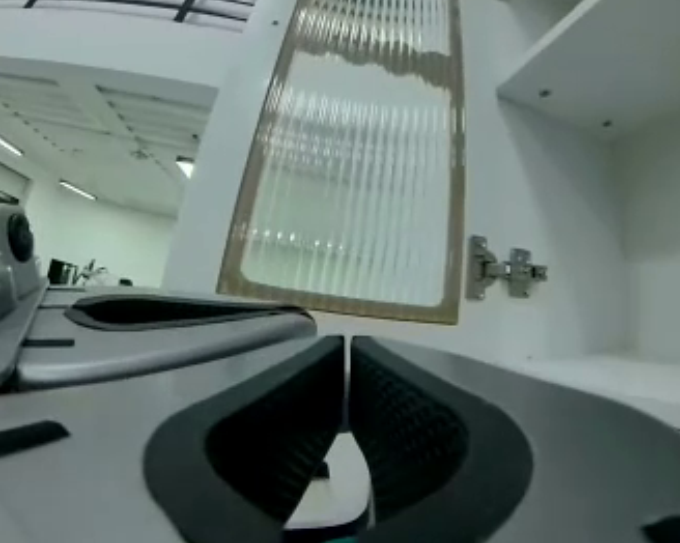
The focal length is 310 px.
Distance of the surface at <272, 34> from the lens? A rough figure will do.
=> 26 cm.
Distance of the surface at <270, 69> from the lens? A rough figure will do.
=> 26 cm.
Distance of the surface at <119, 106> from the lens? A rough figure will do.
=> 218 cm.
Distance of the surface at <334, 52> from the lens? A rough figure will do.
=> 27 cm.
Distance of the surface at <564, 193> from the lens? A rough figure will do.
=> 32 cm.
